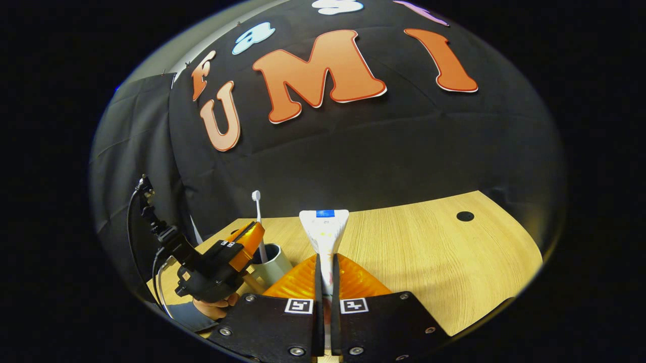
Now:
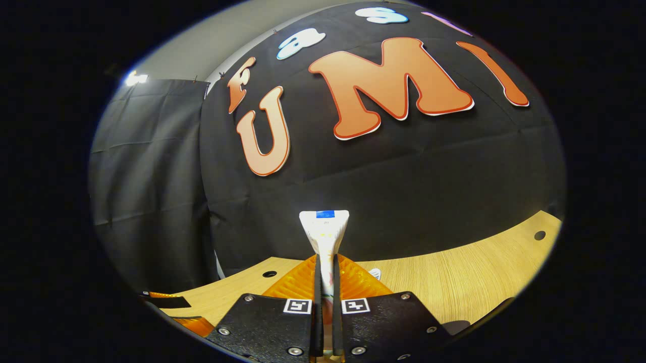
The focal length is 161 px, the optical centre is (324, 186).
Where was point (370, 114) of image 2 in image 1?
[294, 104]
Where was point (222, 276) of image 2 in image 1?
[200, 241]
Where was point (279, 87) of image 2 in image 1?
[231, 82]
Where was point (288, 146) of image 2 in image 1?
[239, 129]
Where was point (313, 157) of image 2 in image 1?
[256, 136]
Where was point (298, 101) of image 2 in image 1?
[246, 91]
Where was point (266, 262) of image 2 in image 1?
[234, 223]
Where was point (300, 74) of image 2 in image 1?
[248, 69]
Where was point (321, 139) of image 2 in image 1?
[262, 122]
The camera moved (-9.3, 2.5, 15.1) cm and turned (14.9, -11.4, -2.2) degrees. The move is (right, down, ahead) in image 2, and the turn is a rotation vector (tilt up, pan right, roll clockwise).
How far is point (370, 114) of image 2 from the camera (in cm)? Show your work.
Same point in image 1: (294, 104)
Lens distortion: too large to triangulate
Depth by eye ≈ 32.3 cm
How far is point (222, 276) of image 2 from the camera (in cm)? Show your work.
Same point in image 1: (200, 241)
Lens distortion: too large to triangulate
Depth by eye ≈ 55.4 cm
